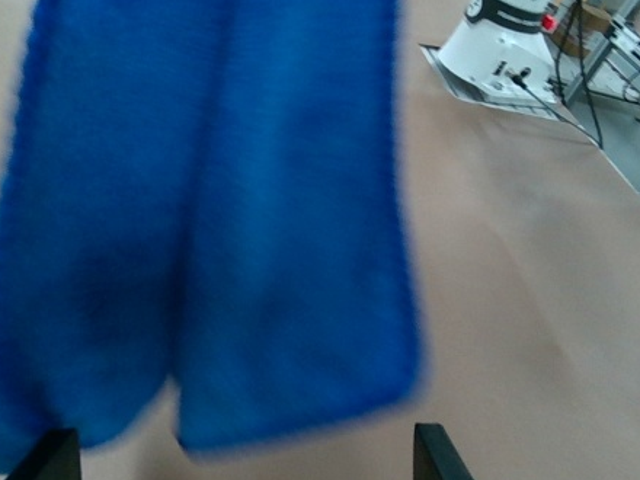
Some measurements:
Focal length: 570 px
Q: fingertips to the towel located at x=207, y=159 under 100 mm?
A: yes
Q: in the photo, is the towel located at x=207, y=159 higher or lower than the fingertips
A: higher
